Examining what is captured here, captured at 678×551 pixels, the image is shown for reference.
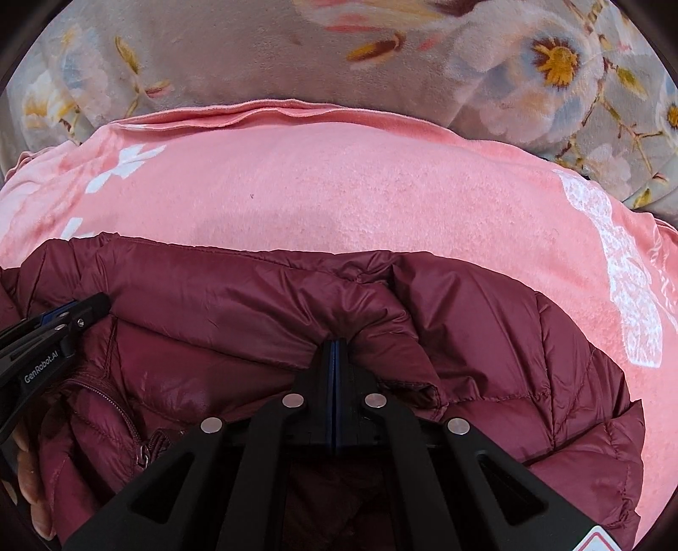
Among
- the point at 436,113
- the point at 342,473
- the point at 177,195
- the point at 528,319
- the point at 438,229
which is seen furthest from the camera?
the point at 436,113

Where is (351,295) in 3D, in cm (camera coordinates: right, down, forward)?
(0.5, 0.5, 11.6)

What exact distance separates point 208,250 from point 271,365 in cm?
7.2

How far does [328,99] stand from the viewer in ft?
0.744

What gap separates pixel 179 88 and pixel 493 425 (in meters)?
0.396

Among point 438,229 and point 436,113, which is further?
point 436,113

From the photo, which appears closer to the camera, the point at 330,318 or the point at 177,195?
the point at 330,318

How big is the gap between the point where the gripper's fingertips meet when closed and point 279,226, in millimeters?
83

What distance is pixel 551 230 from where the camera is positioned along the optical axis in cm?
16.2

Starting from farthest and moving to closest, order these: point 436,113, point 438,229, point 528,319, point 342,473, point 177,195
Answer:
point 436,113
point 177,195
point 438,229
point 528,319
point 342,473

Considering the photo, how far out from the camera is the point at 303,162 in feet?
0.607

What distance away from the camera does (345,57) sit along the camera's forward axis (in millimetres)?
174

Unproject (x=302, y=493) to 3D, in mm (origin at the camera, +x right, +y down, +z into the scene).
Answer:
(-14, 76, 72)

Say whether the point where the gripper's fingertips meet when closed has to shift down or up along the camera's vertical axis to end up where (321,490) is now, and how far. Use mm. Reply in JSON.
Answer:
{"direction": "down", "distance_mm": 38}

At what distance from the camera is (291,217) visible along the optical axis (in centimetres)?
15.4

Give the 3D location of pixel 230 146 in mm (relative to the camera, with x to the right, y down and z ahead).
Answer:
(-107, -132, 213)

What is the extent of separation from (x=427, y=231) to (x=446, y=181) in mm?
52

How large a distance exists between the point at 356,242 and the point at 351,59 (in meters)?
0.186

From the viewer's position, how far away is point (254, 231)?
0.150 metres

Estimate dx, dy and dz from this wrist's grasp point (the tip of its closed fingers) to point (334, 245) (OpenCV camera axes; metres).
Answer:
(-0.005, -0.058, 0.014)

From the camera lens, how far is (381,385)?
9.1 centimetres

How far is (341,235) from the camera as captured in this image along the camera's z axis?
0.478 feet

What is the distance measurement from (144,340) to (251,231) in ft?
0.296

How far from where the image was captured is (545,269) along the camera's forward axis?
0.140 metres

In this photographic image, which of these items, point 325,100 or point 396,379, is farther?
point 325,100

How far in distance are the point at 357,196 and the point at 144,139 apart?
30.8cm

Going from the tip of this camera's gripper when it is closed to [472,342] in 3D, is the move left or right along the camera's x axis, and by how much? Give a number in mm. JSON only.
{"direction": "right", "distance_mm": 51}
